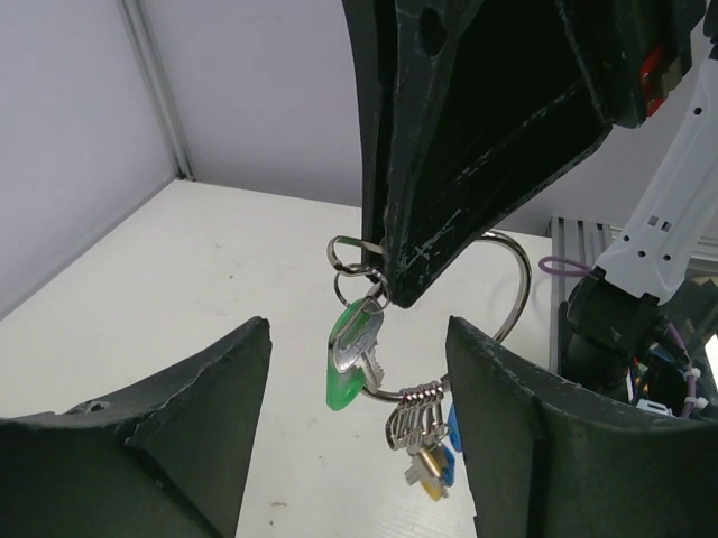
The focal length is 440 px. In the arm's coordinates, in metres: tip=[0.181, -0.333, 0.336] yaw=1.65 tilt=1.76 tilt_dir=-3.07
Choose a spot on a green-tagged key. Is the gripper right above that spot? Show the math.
Green-tagged key: at (352, 367)
Spot straight below the gripper: (359, 326)
Error right in the image: about -0.003 m
Error up in the image: about -0.007 m
Image right, in the arm's axes = (cos(yaw), sin(yaw)) = (cos(1.65), sin(1.65)) = (-0.079, 0.997)
Image up, in the arm's axes = (-sin(yaw), cos(yaw)) = (-0.997, -0.079)
Move = error right * image right + error up * image up = -0.003 * (-0.079, 0.997) + (-0.007) * (-0.997, -0.079) = (0.007, -0.002) m
Goal = tip + move = (0.181, -0.333) + (0.007, -0.002) = (0.188, -0.335) m
Length of the move = sqrt(0.007^2 + (-0.002)^2) = 0.007 m
Lined up (within 0.02 m)? 0.007 < 0.02, so yes
